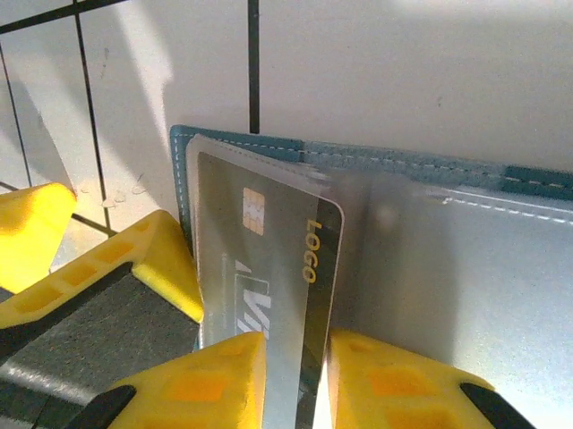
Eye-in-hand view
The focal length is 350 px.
does the camera sit more than 50 millimeters from the surface at column 196, row 106
(Y/N)

Y.

Measure how much further back the surface at column 242, row 85 is relative to the surface at column 404, row 270. Give it in mm.

20 millimeters.

What's the straight distance from the surface at column 242, row 85 over to the surface at column 399, row 298, in mm?

73 millimeters.

What distance is the surface at column 399, row 298 from the camera at, in mm?

84 millimeters.

Estimate the distance between the camera and the surface at column 455, row 27. Give it in mm.

67 millimeters.

Could you estimate how far the surface at column 113, row 355 is from the camera, in mm?

95 millimeters.

Work out how far the surface at column 196, row 106 is from the surface at column 500, row 58. Give it in mm.

87 millimeters.

